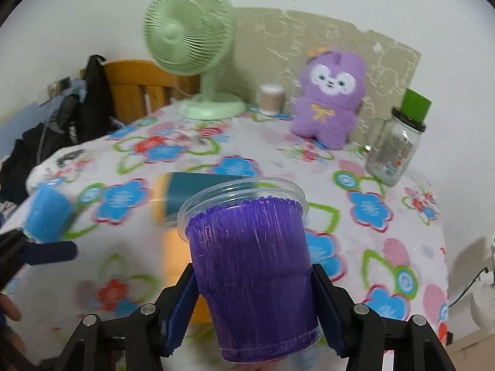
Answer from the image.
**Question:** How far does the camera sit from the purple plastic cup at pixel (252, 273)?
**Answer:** 3.3 in.

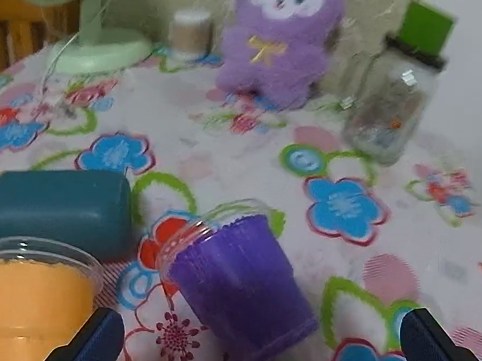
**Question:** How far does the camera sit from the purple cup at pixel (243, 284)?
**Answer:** 6.5 in.

